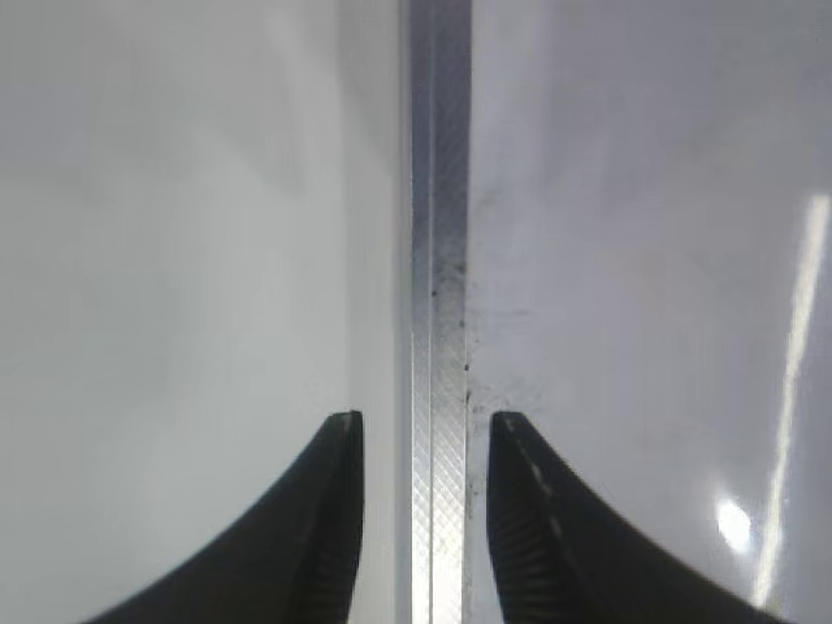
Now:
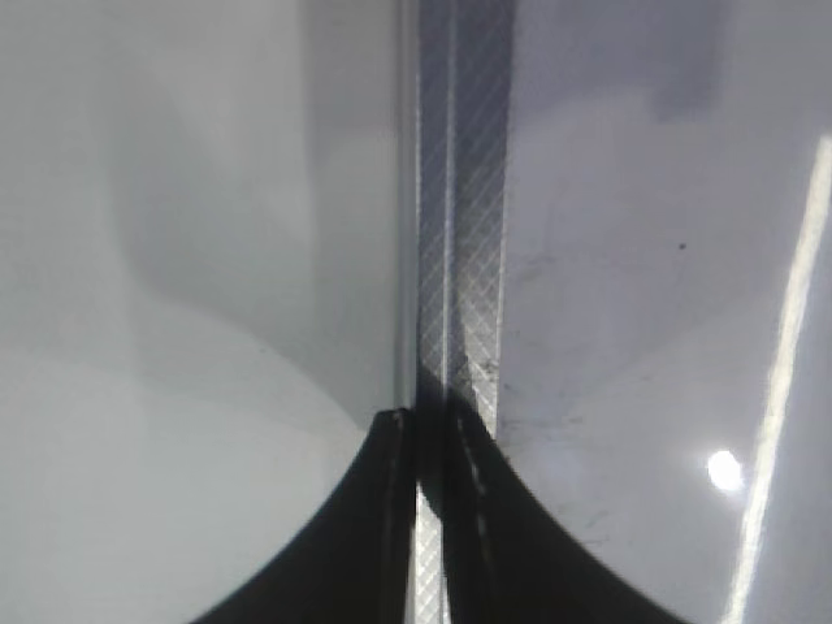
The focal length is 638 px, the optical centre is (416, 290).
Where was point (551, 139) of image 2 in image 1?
[500, 114]
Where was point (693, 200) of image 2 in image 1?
[599, 160]
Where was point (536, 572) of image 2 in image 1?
on the gripper
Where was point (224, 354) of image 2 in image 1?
[283, 257]
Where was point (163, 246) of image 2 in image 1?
[248, 180]
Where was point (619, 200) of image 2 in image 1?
[548, 158]
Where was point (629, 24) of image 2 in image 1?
[548, 42]
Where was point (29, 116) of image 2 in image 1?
[173, 92]
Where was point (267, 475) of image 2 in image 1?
[308, 350]
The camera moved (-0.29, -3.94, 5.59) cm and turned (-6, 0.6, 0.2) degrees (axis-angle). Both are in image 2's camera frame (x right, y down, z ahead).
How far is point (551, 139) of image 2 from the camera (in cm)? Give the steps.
Match in image 1: (500, 114)
Lens distortion: small
Corrected for the turn = (500, 114) rotated by (6, -0.6, -0.2) degrees = (495, 40)
Shift in y = 40 - 139 = -99 px
Pixels from centre = 40 - 290 = -250 px
Depth = (focal length × move down - pixels from centre × move ahead) / shift = (638 × (-3.94) - (-250) × 5.59) / (-99) = (-2513.72 - (-1397.5)) / (-99) = -1116.22 / (-99) = 11.3 cm
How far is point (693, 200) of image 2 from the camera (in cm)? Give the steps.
Match in image 1: (599, 160)
Lens distortion: small
Corrected for the turn = (599, 160) rotated by (6, -0.6, -0.2) degrees = (596, 88)
Shift in y = 88 - 200 = -112 px
Pixels from centre = 88 - 290 = -202 px
Depth = (focal length × move down - pixels from centre × move ahead) / shift = (638 × (-3.94) - (-202) × 5.59) / (-112) = (-2513.72 - (-1129.18)) / (-112) = -1384.54 / (-112) = 12.4 cm
